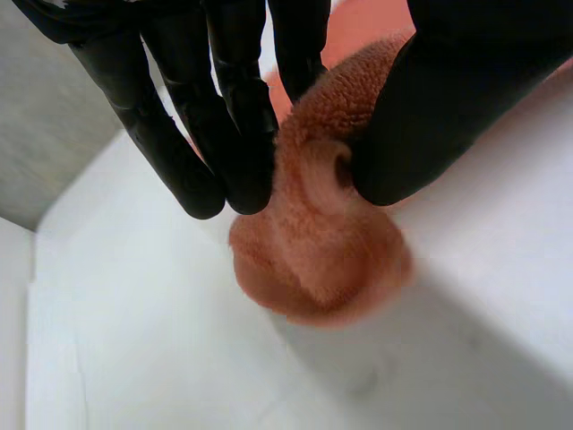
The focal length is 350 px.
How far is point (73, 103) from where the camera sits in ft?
1.77

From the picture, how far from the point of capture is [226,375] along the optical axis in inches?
8.65

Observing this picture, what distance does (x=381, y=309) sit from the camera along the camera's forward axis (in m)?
0.19

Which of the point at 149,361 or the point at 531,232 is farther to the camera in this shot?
the point at 149,361

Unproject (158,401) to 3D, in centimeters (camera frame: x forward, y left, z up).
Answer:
(23.9, 8.9, -12.6)

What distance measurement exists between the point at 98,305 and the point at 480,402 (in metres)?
0.33

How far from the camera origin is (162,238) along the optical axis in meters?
0.34

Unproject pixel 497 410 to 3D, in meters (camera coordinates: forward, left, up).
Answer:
(0.141, -0.085, -0.078)

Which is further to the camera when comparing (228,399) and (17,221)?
(17,221)

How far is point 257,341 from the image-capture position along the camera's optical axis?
220 mm

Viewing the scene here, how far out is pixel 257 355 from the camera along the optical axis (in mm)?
215

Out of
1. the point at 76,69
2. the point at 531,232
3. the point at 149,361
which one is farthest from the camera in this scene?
the point at 76,69

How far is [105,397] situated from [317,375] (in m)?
0.18

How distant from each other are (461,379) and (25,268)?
54.6cm

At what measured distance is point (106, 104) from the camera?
1.847 feet

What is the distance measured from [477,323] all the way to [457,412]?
0.128ft

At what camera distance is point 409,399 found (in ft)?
0.52

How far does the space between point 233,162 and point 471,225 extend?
0.13m

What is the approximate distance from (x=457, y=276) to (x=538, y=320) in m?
0.04

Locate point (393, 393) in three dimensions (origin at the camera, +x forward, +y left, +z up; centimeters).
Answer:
(16.4, -5.0, -8.3)

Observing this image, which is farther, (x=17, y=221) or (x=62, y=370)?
(x=17, y=221)

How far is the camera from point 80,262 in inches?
16.17

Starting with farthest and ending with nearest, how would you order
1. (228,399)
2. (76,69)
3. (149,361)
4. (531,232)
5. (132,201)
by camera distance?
(76,69) > (132,201) > (149,361) > (228,399) > (531,232)
